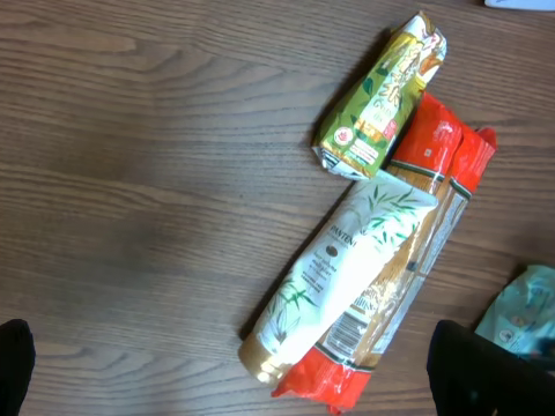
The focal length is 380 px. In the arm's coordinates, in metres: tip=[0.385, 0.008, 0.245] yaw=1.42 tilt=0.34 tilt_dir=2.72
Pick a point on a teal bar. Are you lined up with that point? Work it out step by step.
Teal bar: pixel (534, 306)
Spot straight below the gripper: (196, 210)
Offset right in the picture ≈ 0.329 m
Offset up in the picture ≈ -0.092 m
Picture right, in the arm's axes = (cos(yaw), sin(yaw)) = (cos(1.42), sin(1.42)) = (0.150, 0.989)
Picture up, in the arm's axes = (-sin(yaw), cos(yaw)) = (-0.989, 0.150)
Move = offset right * picture right + offset up * picture up = 0.329 * (0.150, 0.989) + (-0.092) * (-0.989, 0.150) = (0.140, 0.312) m
New position = tip + move = (0.385, 0.008) + (0.140, 0.312) = (0.525, 0.320) m
Distance to move = sqrt(0.140^2 + 0.312^2) = 0.342 m
Lined up (within 0.02 m)? 0.342 >= 0.02, so no
